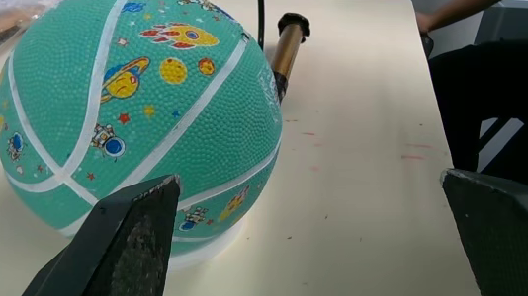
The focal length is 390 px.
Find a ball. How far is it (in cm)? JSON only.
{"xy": [136, 99], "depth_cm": 17.1}
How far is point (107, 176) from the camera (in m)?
0.172
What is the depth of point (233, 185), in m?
0.202
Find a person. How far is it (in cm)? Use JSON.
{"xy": [492, 67], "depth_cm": 85.2}
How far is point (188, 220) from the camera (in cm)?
19.5
